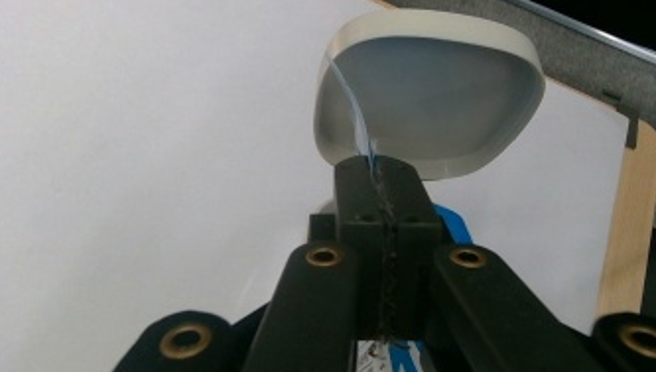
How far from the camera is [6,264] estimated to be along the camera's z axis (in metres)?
0.249

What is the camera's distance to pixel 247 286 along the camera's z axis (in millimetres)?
259

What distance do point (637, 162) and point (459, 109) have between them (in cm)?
29.1

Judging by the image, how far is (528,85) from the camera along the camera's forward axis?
137 millimetres

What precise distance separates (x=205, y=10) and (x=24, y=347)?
26.9 centimetres

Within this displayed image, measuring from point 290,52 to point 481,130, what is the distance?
0.716 ft

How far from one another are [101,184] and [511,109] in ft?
0.812

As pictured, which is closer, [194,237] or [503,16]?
[194,237]

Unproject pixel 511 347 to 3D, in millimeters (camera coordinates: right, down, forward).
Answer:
(25, 22, 56)

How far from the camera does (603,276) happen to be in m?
0.295

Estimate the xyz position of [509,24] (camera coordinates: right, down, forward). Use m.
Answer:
(0.567, -0.505, 1.328)

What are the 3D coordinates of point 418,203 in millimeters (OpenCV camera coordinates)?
(21, 4, 99)

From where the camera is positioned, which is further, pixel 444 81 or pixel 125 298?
pixel 125 298

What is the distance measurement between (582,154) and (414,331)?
1.035ft

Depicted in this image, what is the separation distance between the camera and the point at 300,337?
0.060m

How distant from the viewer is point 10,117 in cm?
29.1

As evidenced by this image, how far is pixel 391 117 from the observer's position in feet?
0.523

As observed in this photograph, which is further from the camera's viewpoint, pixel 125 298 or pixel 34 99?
pixel 34 99

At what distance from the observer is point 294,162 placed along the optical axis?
30.1cm

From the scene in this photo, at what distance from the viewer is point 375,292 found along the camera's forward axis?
0.091 metres

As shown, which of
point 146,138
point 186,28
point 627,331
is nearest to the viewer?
point 627,331

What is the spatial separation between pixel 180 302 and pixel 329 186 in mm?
120

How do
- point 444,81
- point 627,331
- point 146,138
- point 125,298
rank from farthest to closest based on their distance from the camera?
1. point 146,138
2. point 125,298
3. point 444,81
4. point 627,331
